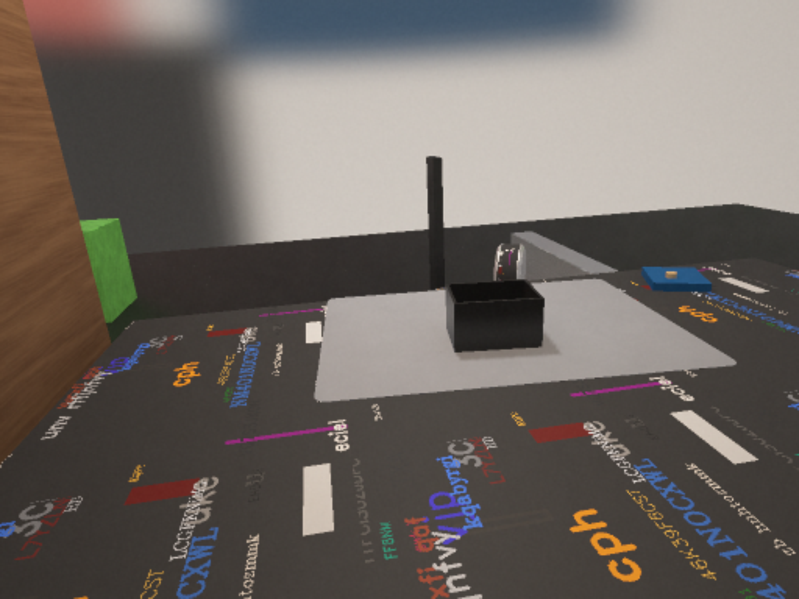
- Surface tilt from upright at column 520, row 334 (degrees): 0
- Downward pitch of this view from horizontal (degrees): 19
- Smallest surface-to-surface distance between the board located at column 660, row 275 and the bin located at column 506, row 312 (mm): 233
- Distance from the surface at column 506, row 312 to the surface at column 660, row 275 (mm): 347
